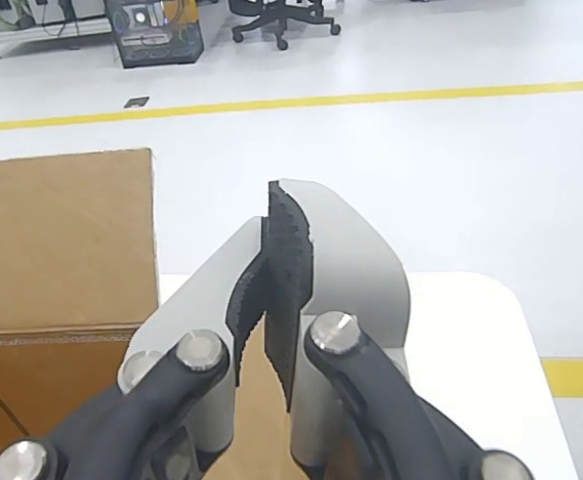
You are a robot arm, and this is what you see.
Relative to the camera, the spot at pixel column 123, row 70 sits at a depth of two hundred eighty-two centimetres.
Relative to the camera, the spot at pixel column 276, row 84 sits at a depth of two hundred forty-three centimetres.
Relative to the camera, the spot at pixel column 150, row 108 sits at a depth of two hundred thirty-eight centimetres.
